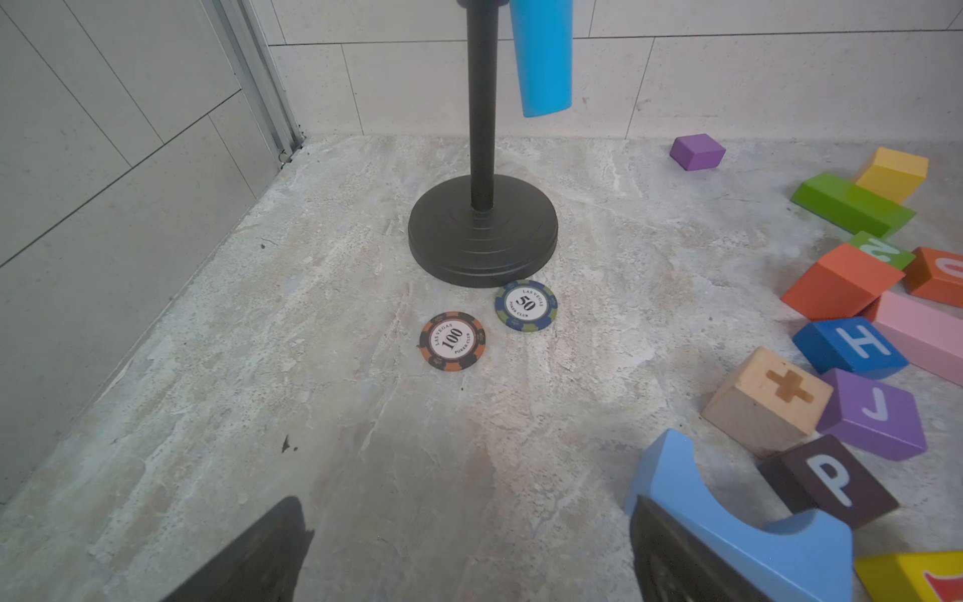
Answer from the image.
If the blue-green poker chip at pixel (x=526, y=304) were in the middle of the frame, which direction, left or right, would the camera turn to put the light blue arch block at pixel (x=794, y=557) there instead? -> right
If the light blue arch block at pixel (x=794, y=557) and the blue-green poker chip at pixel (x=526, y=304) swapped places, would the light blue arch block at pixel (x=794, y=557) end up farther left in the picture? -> yes
